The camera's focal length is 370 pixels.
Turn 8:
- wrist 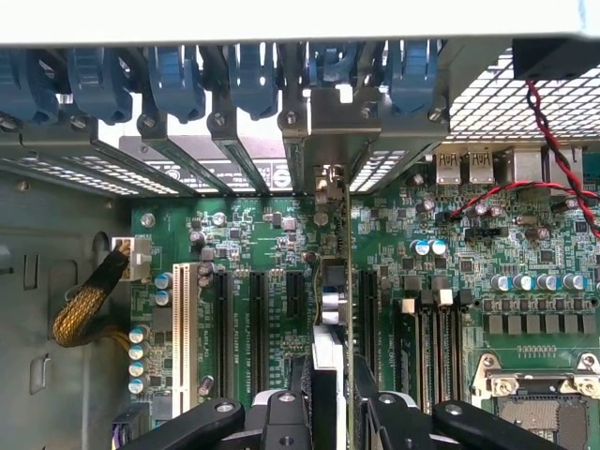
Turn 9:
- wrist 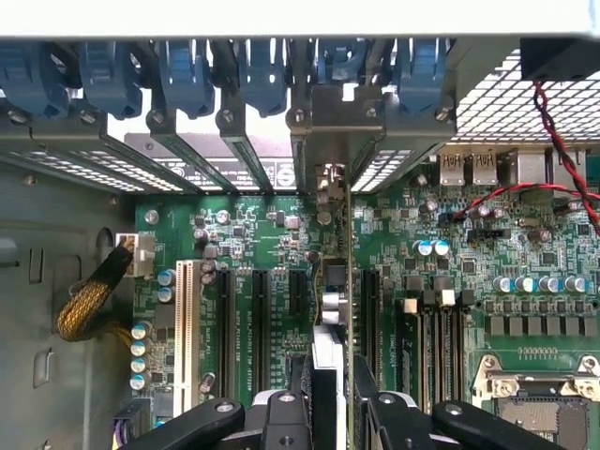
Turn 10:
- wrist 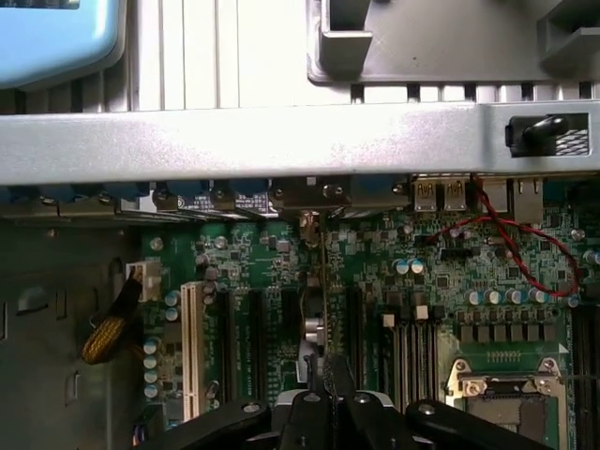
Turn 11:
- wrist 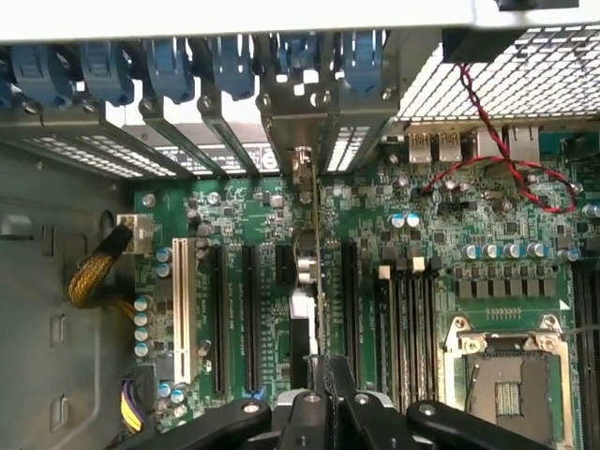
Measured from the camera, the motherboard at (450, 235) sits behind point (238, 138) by 2.9 in.
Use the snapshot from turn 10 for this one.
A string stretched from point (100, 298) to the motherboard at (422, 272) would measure 7.6 in.
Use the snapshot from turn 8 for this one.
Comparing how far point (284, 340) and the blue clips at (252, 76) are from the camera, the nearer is the blue clips at (252, 76).
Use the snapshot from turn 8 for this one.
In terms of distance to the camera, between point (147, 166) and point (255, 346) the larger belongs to point (255, 346).
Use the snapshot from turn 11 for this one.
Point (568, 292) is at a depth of 9.0 in.
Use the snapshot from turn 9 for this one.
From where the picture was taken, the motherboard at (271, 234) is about 8.5 in away.
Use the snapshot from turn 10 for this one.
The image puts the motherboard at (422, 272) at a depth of 9.3 in.
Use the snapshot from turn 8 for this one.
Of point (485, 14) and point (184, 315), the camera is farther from point (184, 315).
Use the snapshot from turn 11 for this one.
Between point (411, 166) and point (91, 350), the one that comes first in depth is point (91, 350).
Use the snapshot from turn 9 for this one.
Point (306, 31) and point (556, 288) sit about 8.3 in from each other.
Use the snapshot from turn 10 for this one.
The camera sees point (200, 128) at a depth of 3.4 in.
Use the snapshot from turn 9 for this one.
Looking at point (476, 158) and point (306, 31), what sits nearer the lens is point (306, 31).
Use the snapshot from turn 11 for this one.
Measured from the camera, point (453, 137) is 8.6 in away.
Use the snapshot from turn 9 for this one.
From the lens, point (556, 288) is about 8.0 in away.
